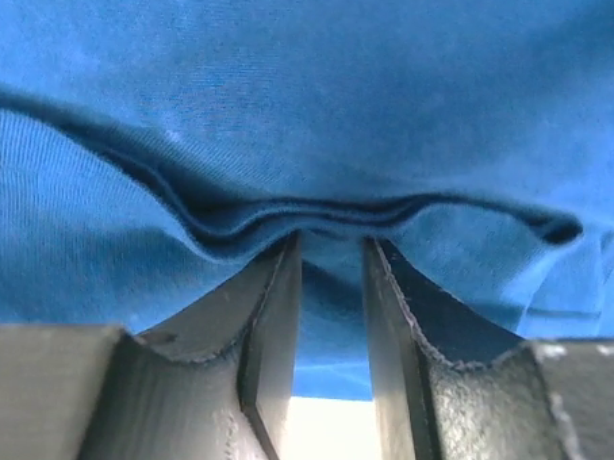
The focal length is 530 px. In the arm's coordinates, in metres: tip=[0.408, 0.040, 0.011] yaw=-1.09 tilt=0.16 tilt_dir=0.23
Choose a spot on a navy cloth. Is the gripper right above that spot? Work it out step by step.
Navy cloth: pixel (180, 52)
Spot straight below the gripper: (329, 233)
Offset right in the picture ≈ -0.028 m
Offset up in the picture ≈ 0.060 m
Picture right, in the arm's axes = (cos(yaw), sin(yaw)) = (cos(-1.09), sin(-1.09)) = (0.462, -0.887)
Picture up, in the arm's axes = (-sin(yaw), cos(yaw)) = (0.887, 0.462)
Move = offset right * picture right + offset up * picture up = -0.028 * (0.462, -0.887) + 0.060 * (0.887, 0.462) = (0.040, 0.053) m
Target = tip + move = (0.408, 0.040) + (0.040, 0.053) = (0.448, 0.093) m
Distance to move = sqrt(0.040^2 + 0.053^2) = 0.066 m
Lined up (within 0.02 m)? 0.066 >= 0.02, so no
